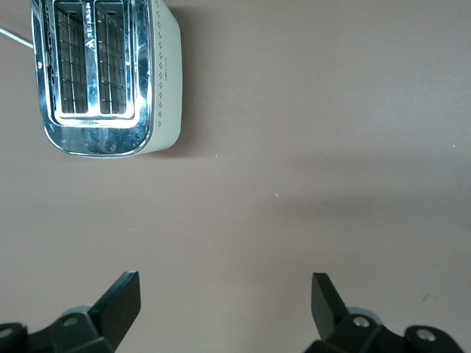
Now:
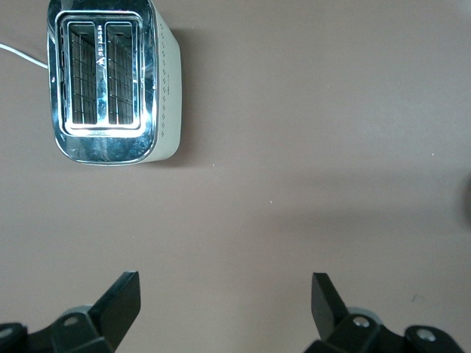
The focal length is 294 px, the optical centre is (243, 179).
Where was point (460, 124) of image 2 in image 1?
out of view
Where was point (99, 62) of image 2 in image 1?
[88, 44]
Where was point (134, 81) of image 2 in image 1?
[127, 65]
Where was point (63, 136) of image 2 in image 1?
[52, 126]
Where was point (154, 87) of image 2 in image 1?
[149, 72]
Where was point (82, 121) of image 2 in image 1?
[74, 110]
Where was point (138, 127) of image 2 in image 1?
[132, 117]
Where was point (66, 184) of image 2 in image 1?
[64, 174]
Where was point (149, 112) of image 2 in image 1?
[144, 100]
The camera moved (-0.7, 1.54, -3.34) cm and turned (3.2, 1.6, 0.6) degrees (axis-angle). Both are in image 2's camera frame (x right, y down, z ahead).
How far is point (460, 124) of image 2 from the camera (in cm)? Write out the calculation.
Match in image 1: out of view, so can't triangulate
Depth by eye ≈ 58.5 cm
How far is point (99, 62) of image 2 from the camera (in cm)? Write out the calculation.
Match in image 1: (88, 44)
Lens distortion: small
Corrected for the turn = (88, 44) rotated by (-3.2, -1.6, -0.6) degrees = (80, 63)
Disparity in x = 80 − 99 = -19 px
Pixels from centre = 80 − 243 = -163 px
Depth = (focal length × move right − pixels from centre × move ahead) ÷ disparity = (294 × (-0.7) − (-163) × (-3.34)) ÷ (-19) = (-205.8 − 544.42) ÷ (-19) = -750.22 ÷ (-19) = 39.5 cm
